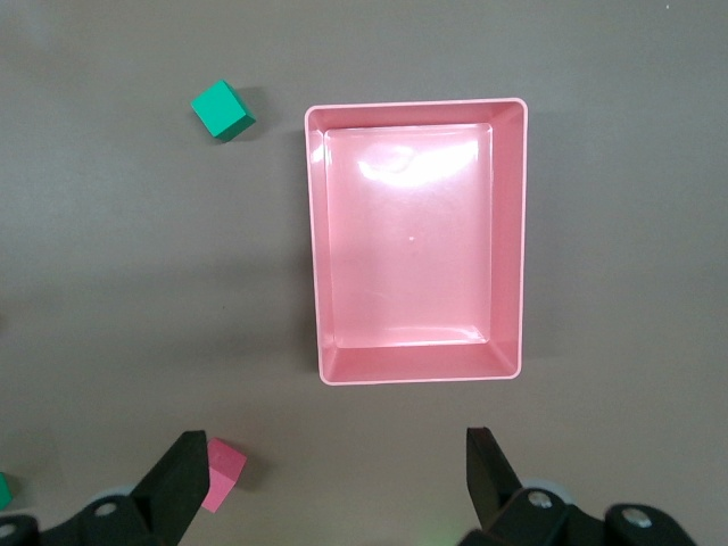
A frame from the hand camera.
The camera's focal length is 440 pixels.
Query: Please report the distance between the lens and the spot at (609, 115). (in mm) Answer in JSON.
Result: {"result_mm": 565}
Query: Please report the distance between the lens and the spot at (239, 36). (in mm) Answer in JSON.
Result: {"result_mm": 552}
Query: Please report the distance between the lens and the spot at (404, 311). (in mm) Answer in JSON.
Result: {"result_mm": 618}
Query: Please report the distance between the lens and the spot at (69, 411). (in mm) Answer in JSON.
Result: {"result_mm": 651}
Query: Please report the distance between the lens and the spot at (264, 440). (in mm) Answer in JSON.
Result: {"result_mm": 657}
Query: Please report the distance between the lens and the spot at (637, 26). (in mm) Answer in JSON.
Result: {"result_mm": 545}
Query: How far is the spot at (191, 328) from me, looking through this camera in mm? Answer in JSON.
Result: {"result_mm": 625}
